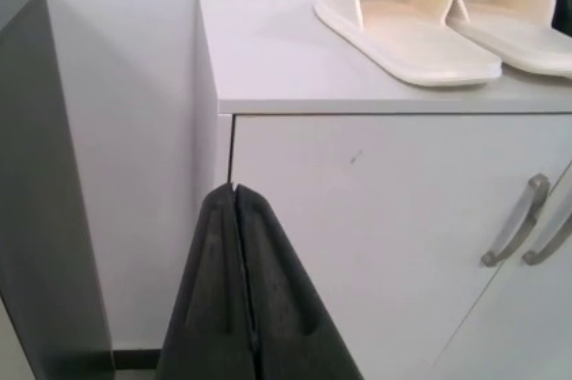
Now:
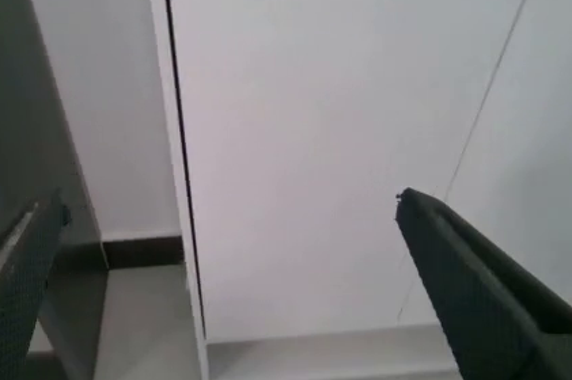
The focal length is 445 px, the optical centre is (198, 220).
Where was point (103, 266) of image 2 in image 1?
[111, 368]
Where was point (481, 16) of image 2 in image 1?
[438, 348]
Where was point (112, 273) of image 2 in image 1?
[118, 372]
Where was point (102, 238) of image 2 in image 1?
[113, 346]
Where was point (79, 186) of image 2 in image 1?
[102, 317]
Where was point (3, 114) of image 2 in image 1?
[67, 321]
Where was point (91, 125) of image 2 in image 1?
[120, 274]
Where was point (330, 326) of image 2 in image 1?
out of view
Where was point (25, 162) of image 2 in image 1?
[75, 343]
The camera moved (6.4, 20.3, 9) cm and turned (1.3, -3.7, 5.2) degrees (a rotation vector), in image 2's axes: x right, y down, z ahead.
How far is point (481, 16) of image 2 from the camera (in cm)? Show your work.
Same point in image 1: (438, 348)
Lens distortion: small
Without the rotation = (438, 348) rotated by (-1.3, 3.7, -5.2) degrees = (490, 340)
Parallax in y = 340 - 16 = 324 px
Pixels from centre = 340 - 220 = 120 px
Depth = (focal length * move down - pixels from centre * move ahead) / parallax = (445 * 20.3 - 120 * 9) / 324 = (9033.5 - 1080) / 324 = 7953.5 / 324 = 24.5 cm
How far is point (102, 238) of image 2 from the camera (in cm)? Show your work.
Same point in image 1: (113, 346)
Lens distortion: small
Without the rotation = (113, 346) rotated by (-1.3, 3.7, -5.2) degrees = (154, 362)
Parallax in y = 362 - 238 = 124 px
Pixels from centre = 362 - 220 = 142 px
Depth = (focal length * move down - pixels from centre * move ahead) / parallax = (445 * 20.3 - 142 * 9) / 124 = (9033.5 - 1278) / 124 = 7755.5 / 124 = 62.5 cm
